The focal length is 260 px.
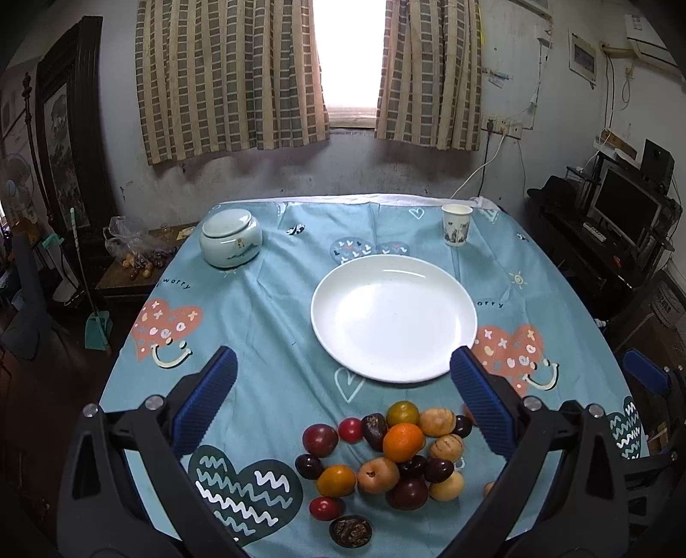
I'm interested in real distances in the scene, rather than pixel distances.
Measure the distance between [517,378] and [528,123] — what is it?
4.255 ft

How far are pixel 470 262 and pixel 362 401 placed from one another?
373 millimetres

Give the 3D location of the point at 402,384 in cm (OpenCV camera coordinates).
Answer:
(7.8, 14.8, 31.8)

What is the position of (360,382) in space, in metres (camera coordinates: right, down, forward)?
(0.023, 0.144, 0.324)

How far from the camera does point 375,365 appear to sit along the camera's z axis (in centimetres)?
33.8

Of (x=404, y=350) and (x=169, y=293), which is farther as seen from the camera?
(x=169, y=293)

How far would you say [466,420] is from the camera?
0.26 metres

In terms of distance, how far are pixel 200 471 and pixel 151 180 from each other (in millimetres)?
1404

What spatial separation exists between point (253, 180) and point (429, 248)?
0.93 meters

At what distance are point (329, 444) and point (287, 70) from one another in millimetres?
1112

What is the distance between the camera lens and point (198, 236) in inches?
23.10

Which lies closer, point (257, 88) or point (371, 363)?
point (371, 363)

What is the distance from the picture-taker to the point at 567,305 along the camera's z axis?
390mm

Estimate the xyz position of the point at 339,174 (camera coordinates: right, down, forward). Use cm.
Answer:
(-1.4, -44.4, 115.4)

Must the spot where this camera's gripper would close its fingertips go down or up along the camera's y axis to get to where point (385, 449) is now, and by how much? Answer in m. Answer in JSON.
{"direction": "down", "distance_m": 0.143}

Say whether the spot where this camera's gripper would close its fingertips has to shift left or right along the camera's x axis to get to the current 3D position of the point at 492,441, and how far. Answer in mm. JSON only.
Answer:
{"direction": "right", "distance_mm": 52}

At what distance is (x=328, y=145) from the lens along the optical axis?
1.06 meters

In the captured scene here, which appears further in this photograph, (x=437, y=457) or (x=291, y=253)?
(x=291, y=253)

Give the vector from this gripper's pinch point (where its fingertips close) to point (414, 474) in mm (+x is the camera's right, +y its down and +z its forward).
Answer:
(75, 177, 77)

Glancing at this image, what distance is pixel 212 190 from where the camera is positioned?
1.15 m

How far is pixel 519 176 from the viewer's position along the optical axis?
1.11 m

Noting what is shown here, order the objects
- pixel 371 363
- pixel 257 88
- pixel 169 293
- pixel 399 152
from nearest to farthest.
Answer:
1. pixel 371 363
2. pixel 169 293
3. pixel 257 88
4. pixel 399 152

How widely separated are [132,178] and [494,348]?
5.536ft

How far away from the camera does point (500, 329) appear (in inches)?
14.89

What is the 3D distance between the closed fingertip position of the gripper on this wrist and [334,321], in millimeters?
269

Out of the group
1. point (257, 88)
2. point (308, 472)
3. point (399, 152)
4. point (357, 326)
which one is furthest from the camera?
point (399, 152)

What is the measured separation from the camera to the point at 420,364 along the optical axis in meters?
0.34
